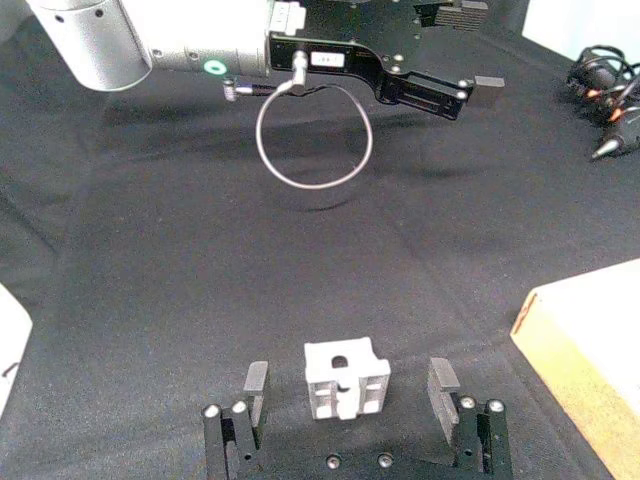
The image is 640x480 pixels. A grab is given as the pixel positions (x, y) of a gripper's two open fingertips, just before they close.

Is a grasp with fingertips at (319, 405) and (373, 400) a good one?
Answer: No

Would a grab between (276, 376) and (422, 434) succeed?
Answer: Yes

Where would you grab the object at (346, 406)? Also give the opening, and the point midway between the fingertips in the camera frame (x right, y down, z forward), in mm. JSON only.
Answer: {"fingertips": [[273, 408], [419, 397]], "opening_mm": 68, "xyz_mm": [13, 76, 183]}

